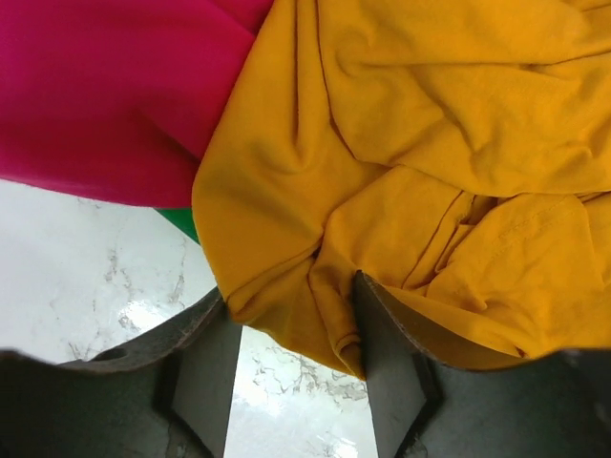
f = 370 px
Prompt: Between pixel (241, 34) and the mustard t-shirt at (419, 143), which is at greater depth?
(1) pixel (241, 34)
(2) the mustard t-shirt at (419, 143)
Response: 2

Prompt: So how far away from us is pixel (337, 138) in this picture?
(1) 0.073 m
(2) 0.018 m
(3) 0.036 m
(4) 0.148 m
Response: 4

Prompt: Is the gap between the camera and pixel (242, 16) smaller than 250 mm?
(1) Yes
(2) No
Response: 1

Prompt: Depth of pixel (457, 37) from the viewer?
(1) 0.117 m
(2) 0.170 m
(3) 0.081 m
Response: 1

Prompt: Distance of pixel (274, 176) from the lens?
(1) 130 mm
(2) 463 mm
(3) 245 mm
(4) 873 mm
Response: 1

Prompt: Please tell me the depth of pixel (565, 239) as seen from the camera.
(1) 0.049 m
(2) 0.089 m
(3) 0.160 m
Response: 3

